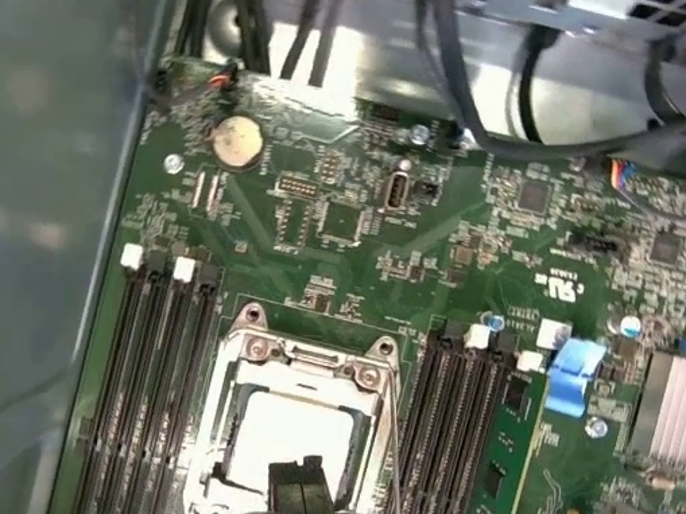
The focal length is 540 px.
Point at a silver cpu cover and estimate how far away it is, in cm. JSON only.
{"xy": [289, 398], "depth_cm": 21.1}
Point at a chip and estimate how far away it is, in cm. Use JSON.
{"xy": [534, 193], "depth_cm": 21.7}
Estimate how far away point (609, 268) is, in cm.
21.7
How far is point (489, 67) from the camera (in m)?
0.230
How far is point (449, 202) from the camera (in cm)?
21.8
